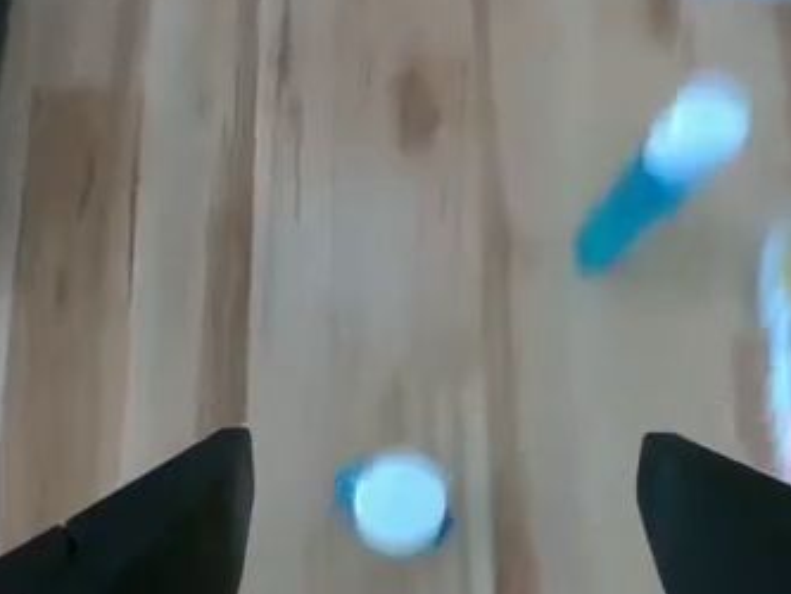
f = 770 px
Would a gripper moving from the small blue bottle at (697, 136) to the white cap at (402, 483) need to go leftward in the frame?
yes
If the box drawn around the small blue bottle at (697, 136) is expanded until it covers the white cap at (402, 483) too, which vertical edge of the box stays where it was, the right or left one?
right
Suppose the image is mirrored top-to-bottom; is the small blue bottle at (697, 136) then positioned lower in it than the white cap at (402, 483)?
yes
